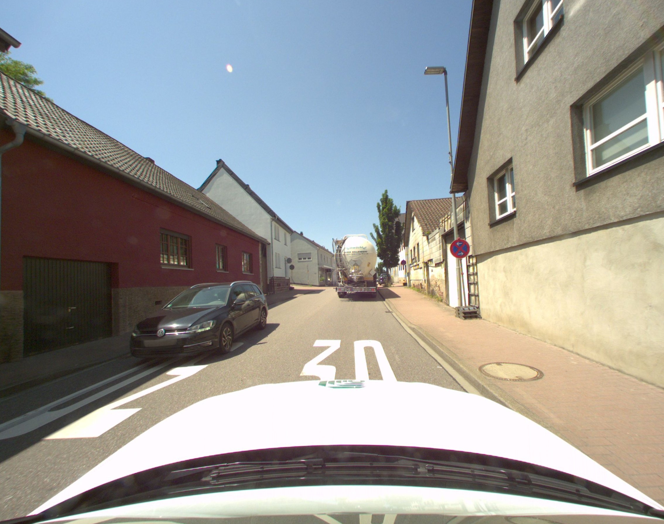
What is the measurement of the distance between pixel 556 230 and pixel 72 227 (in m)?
10.5

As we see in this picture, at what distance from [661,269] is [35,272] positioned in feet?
35.3

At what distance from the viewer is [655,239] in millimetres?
3037

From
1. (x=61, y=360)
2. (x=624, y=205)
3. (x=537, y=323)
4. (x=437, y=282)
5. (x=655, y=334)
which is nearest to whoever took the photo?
(x=655, y=334)

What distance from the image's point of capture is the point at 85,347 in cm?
710

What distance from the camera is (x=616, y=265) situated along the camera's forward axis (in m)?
3.55

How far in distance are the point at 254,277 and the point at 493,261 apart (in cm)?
1735

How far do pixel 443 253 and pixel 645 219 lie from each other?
9281 millimetres

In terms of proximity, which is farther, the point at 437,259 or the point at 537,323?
the point at 437,259

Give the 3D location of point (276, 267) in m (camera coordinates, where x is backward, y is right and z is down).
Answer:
(-28.28, -5.51, 0.54)

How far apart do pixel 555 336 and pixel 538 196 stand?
95.4 inches

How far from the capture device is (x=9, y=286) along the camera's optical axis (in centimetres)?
584

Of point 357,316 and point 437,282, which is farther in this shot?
point 437,282

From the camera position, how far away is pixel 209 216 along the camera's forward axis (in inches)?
531

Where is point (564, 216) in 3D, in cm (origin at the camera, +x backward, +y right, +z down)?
(-436, 361, -69)

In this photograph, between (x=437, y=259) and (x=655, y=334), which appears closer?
(x=655, y=334)

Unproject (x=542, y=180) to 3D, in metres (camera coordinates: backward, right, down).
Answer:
(-4.91, 3.65, -1.39)

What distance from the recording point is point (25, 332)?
236 inches

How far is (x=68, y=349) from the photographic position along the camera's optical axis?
7.02m

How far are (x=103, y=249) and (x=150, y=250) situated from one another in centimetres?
202

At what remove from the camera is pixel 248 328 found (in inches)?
276

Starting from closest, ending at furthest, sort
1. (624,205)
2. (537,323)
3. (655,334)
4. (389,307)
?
(655,334) → (624,205) → (537,323) → (389,307)

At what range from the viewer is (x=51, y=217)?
6.77 metres
